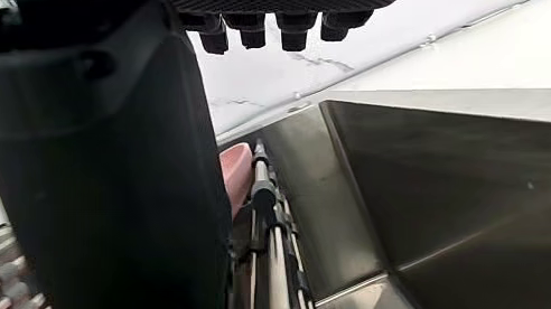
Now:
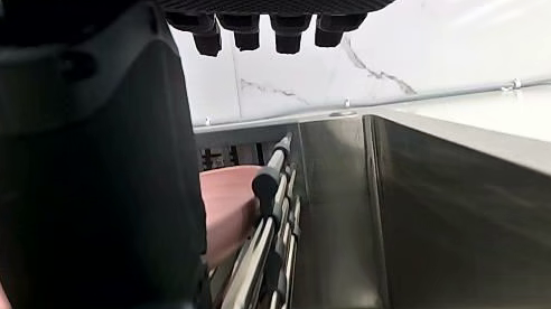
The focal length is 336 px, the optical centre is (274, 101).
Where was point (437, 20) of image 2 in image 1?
hidden
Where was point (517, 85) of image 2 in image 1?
[433, 39]
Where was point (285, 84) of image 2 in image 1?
[235, 94]
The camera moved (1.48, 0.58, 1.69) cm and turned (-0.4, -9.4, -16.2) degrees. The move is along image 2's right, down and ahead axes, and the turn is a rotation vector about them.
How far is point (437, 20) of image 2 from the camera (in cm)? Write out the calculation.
In image 1: hidden, so can't triangulate
Depth by eye ≈ 45.0 cm
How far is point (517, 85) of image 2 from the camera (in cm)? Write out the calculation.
In image 1: (433, 39)
Lens distortion: small
Corrected for the turn = (433, 39) rotated by (0.4, 9.4, 16.2) degrees = (519, 90)
Parallax in y = 90 - 85 = 5 px, too small to triangulate
Depth by eye ≈ 43.9 cm
